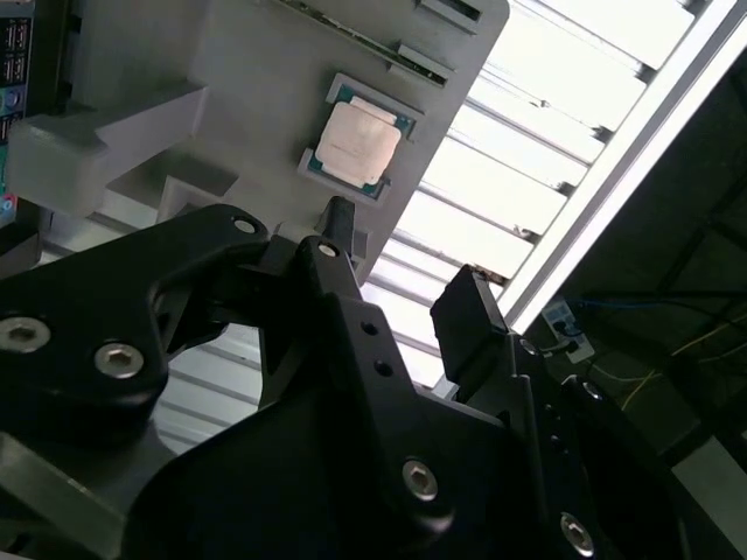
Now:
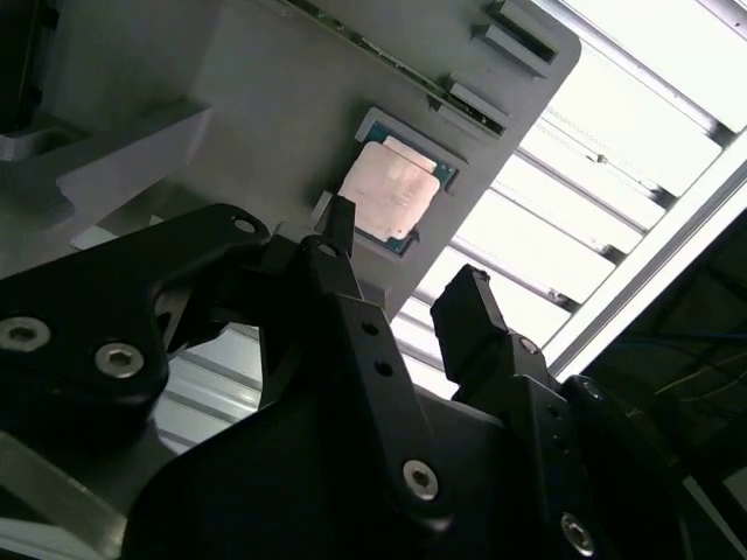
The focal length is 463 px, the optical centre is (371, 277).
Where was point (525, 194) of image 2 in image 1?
[479, 139]
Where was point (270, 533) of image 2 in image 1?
on the gripper
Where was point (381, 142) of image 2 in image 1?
[348, 102]
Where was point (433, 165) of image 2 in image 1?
[394, 118]
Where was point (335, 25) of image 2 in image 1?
[300, 6]
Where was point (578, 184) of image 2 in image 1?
[524, 127]
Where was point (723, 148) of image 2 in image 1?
[647, 84]
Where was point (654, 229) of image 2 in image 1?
[596, 162]
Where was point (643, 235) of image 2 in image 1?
[588, 167]
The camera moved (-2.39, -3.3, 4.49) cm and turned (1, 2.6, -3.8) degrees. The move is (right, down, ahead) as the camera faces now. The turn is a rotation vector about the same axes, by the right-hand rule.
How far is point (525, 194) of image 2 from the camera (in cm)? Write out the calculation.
Same point in image 1: (479, 139)
Lens distortion: small
Corrected for the turn = (479, 139) rotated by (-1, -2.6, 3.8) degrees = (465, 156)
Disparity in x = 465 - 525 = -60 px
Pixels from centre = 465 - 371 = 94 px
Depth = (focal length * move right - pixels from centre * move ahead) / disparity = (463 * (-2.39) - 94 * 4.49) / (-60) = (-1106.57 - 422.06) / (-60) = -1528.63 / (-60) = 25.5 cm
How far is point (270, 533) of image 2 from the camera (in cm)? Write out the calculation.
Same point in image 1: it moves with the camera, so can't triangulate
Depth by eye: about 5.6 cm
